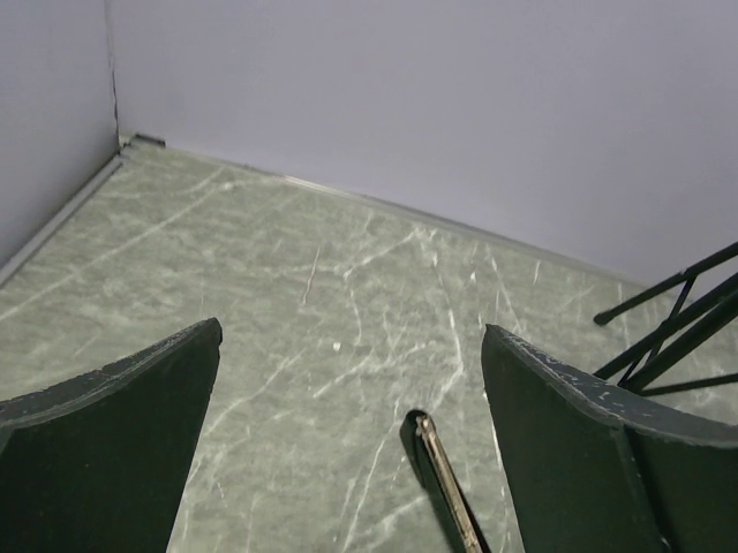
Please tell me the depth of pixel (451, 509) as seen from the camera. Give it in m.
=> 0.396 m
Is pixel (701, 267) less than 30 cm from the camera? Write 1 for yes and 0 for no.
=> 0
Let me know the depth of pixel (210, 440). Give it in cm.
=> 38.1 cm
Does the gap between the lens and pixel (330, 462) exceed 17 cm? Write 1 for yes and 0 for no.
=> 1
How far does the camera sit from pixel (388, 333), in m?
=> 0.524 m
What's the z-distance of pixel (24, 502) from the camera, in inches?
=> 2.6 in
